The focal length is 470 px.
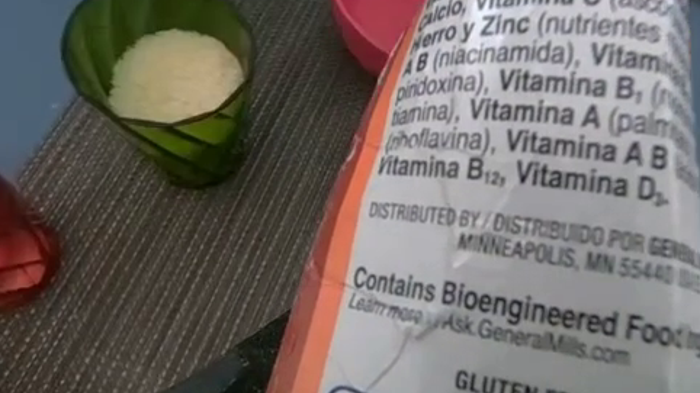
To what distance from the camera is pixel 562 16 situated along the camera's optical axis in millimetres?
60

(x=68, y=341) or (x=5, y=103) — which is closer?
(x=68, y=341)

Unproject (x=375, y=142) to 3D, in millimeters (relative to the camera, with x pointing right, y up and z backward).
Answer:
(4, 8, -69)

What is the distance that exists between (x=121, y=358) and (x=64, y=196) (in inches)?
4.45

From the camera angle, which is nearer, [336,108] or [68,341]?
[68,341]

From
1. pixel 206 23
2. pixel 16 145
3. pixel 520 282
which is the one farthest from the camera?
pixel 16 145

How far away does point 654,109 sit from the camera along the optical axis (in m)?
0.052

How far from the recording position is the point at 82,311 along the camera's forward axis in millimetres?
299

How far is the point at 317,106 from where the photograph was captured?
37.1 centimetres

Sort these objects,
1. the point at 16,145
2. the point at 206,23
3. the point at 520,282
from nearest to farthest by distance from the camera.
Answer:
the point at 520,282, the point at 206,23, the point at 16,145

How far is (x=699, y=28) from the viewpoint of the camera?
1.530 ft

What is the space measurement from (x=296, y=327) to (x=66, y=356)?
0.287m

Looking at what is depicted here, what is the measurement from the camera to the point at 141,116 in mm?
269

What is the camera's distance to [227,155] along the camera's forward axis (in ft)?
0.983

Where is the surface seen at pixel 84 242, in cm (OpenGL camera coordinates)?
(-16.8, -3.0, -31.3)

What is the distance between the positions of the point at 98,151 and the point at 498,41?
0.332 m

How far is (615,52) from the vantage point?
5.6 centimetres

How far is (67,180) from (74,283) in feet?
0.228

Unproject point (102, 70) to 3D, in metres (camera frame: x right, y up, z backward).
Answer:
(-0.133, 0.068, -0.271)

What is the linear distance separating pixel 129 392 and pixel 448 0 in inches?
11.72

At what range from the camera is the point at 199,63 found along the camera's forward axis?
0.918ft

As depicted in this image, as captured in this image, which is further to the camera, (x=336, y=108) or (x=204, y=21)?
(x=336, y=108)
